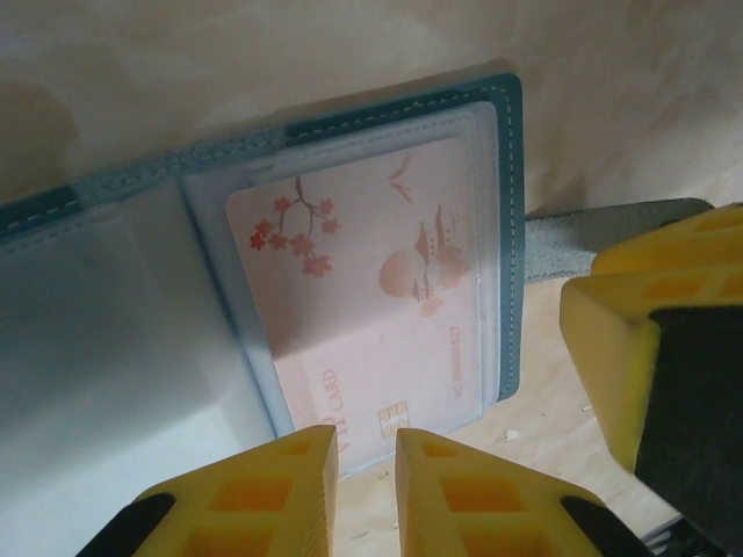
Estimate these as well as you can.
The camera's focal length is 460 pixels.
What's the spacing between the jaw tips and the pink card near [372, 302]? about 3.5 centimeters
What's the spacing between the jaw tips and the card holder near [511, 232]? about 7.0 centimeters
